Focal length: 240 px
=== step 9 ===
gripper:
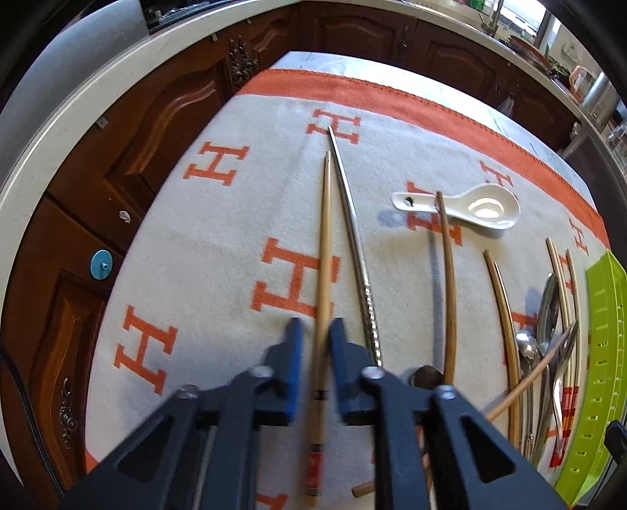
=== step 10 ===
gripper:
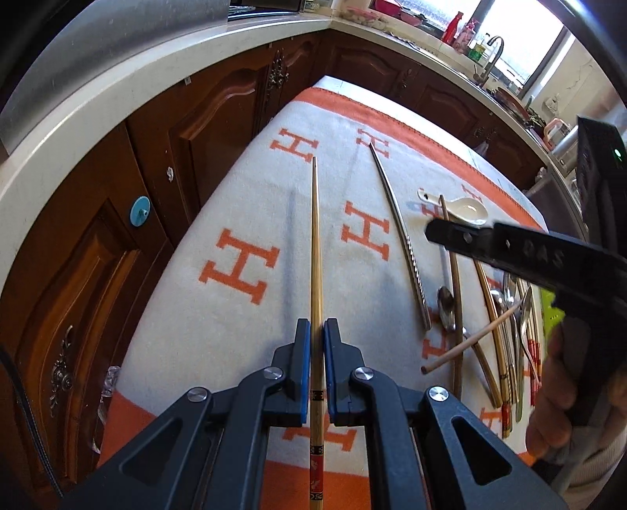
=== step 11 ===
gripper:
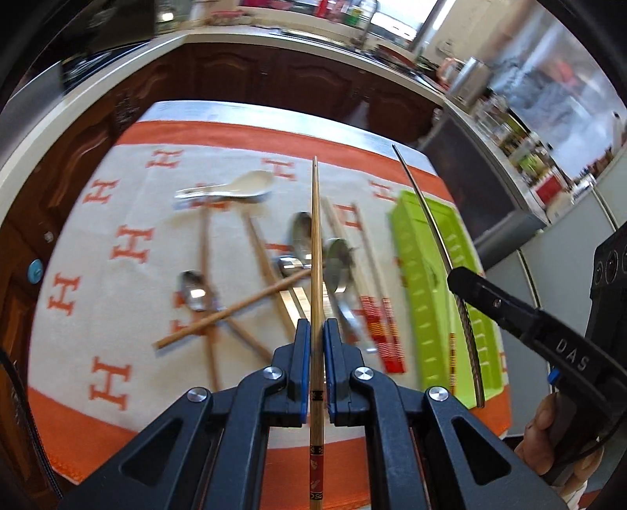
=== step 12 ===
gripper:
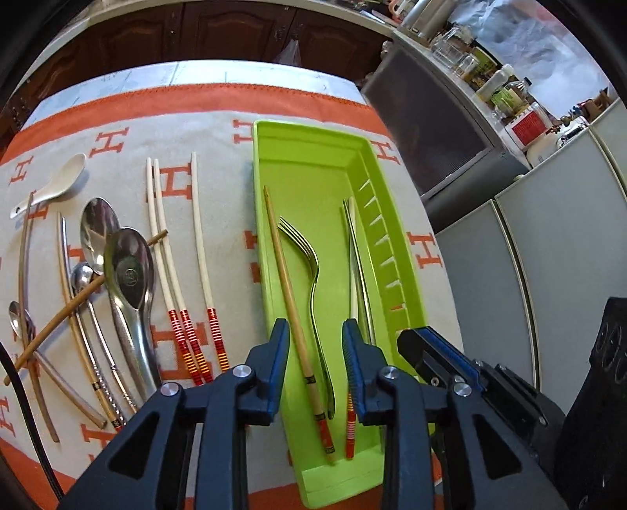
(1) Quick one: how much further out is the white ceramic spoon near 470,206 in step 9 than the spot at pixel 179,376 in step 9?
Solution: 4 centimeters
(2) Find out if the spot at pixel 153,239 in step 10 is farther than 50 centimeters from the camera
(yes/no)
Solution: No
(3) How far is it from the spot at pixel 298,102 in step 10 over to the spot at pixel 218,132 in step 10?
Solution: 15 centimeters
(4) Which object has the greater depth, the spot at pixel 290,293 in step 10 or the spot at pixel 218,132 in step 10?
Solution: The spot at pixel 218,132 in step 10
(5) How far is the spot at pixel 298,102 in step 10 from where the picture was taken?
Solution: 28 centimeters
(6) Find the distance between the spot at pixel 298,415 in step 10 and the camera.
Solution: 6 centimeters
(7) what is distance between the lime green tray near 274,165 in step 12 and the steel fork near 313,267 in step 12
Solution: 11 centimeters
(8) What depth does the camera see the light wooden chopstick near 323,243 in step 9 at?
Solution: 15 centimeters
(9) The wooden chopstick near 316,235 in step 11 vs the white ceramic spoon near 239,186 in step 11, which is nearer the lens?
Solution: The wooden chopstick
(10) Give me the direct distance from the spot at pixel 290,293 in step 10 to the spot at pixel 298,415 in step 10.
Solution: 10 centimeters
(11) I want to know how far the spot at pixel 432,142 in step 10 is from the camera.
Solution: 34 centimeters
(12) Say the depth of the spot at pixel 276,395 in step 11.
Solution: 7 centimeters
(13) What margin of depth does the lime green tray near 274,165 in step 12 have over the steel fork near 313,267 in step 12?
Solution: 3 centimeters
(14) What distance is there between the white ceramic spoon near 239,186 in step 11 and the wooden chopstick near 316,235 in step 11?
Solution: 18 centimeters
